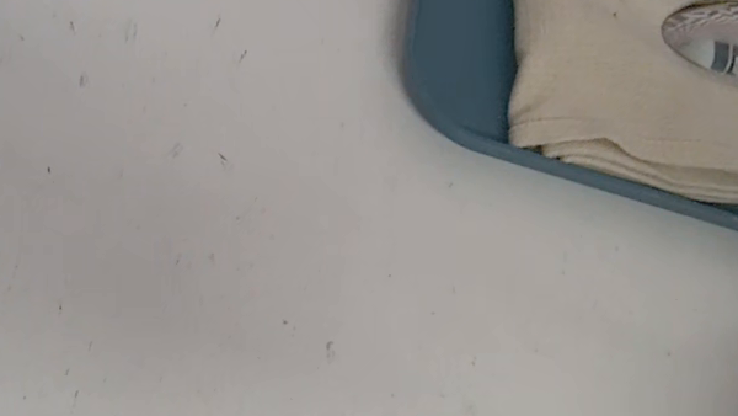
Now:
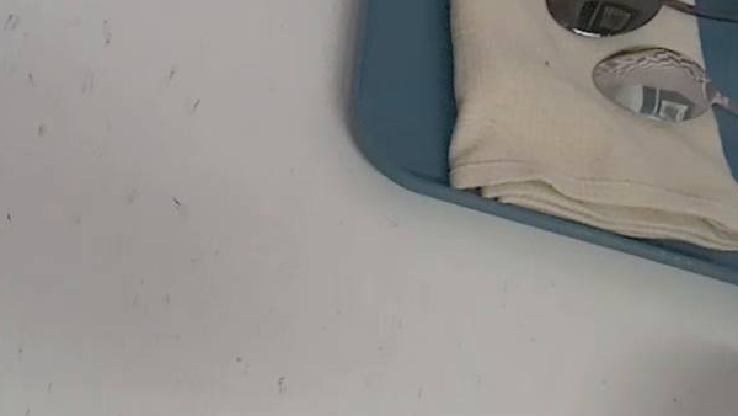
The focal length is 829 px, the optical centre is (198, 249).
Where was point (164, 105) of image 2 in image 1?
[208, 56]
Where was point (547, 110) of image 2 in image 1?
[614, 64]
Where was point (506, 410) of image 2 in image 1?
[565, 380]
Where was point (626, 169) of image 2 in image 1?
[699, 128]
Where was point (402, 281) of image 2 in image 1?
[457, 243]
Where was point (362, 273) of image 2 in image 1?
[415, 234]
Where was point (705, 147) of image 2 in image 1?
out of view
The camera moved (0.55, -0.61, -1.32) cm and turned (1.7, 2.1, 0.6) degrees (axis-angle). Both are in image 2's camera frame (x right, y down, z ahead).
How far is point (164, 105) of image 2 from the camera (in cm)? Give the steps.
Match in image 1: (208, 56)
Lens distortion: small, but non-square pixels can throw off triangulation
Depth: about 34.9 cm
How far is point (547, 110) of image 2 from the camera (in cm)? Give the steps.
Match in image 1: (614, 64)
Lens distortion: small, but non-square pixels can throw off triangulation
Depth: about 36.3 cm
